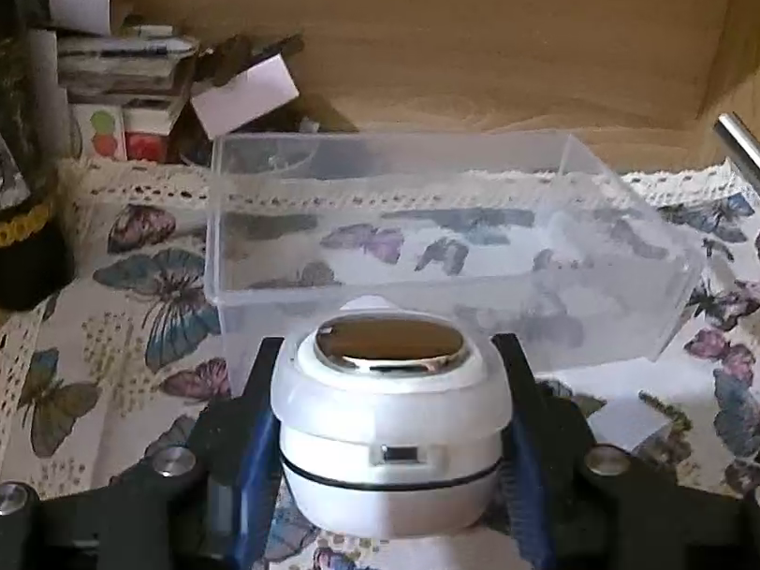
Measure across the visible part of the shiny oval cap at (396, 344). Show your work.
True size ≈ 2.6 cm
Edges: (314, 344), (467, 344)
Size in pixels = 467 − 314 = 153 px
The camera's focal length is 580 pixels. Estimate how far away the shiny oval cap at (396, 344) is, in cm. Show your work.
Distance = focal length × true size / size in pixels = 580 × 2.6 / 153 = 9.9 cm
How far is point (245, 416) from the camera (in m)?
0.087
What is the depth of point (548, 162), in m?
0.433
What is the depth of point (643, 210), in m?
0.331
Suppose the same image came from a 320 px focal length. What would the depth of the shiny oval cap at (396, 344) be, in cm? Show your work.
Distance = focal length × true size / size in pixels = 320 × 2.6 / 153 = 5.4 cm
